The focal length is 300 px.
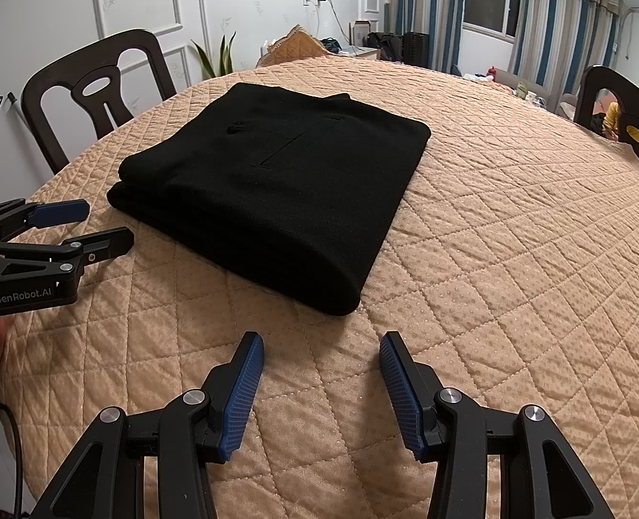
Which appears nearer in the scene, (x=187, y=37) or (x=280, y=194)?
(x=280, y=194)

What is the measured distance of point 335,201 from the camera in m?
0.149

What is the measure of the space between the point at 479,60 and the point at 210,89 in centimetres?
407.9

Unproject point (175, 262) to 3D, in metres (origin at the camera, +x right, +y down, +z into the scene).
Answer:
(-0.083, 0.001, 0.158)

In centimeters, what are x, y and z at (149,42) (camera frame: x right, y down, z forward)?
(-43.6, -56.3, 51.1)

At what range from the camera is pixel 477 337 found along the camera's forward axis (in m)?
0.122

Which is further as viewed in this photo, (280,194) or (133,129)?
(133,129)

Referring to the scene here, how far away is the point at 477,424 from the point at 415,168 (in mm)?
174

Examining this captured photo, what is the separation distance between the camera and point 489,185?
206mm

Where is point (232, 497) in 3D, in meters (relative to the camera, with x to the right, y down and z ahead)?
(-0.032, 0.088, 0.079)

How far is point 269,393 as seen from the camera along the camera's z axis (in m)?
0.109

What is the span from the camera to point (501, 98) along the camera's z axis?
16.04 inches

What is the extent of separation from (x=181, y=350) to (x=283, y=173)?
0.110 m

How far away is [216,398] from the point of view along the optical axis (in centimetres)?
7.5

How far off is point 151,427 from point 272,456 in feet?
0.160

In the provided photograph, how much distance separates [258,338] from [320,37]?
2.914 meters

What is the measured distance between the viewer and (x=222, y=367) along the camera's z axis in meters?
0.090

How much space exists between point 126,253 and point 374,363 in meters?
0.163

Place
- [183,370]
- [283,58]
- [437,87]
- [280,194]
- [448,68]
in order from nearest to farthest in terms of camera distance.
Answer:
[183,370]
[280,194]
[437,87]
[283,58]
[448,68]

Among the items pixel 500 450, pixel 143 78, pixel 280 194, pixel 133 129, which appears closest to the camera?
pixel 500 450

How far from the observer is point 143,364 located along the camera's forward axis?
0.116 m

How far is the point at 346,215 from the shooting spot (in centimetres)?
14.4
